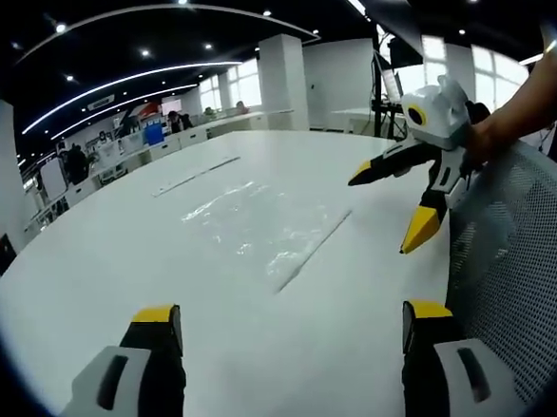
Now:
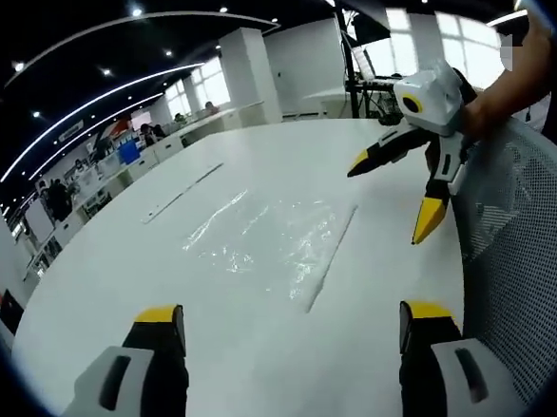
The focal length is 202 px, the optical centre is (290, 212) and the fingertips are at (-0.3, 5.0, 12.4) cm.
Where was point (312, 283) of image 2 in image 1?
[291, 267]
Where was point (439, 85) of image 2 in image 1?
[444, 97]
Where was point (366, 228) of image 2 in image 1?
[357, 233]
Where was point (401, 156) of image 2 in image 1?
[404, 171]
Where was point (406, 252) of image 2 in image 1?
[393, 260]
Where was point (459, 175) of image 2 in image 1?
[457, 188]
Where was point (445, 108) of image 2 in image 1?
[448, 121]
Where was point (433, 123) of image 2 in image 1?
[436, 136]
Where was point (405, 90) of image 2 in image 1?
[411, 100]
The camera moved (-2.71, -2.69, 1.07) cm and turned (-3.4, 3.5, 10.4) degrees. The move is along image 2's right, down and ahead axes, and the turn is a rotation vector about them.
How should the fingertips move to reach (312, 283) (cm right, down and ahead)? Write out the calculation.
Match in image 1: (291, 267)
Lens distortion: too large to triangulate
Depth by eye ≈ 20.7 cm
Right of the camera ≈ 2.4 cm
Down from the camera ≈ 7.6 cm
From the fingertips = (right, down, depth) − fingertips = (2.4, 7.6, 20.7) − (-0.3, 5.0, 12.4) = (2.7, 2.6, 8.3) cm
Would the fingertips close on that exact spot? no
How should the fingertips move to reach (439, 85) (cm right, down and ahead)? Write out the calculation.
Match in image 1: (444, 97)
Lens distortion: too large to triangulate
Depth by eye ≈ 14.6 cm
Right of the camera ≈ 17.0 cm
Down from the camera ≈ -14.6 cm
From the fingertips = (right, down, depth) − fingertips = (17.0, -14.6, 14.6) − (-0.3, 5.0, 12.4) = (17.3, -19.6, 2.2) cm
Would the fingertips close on that exact spot? no
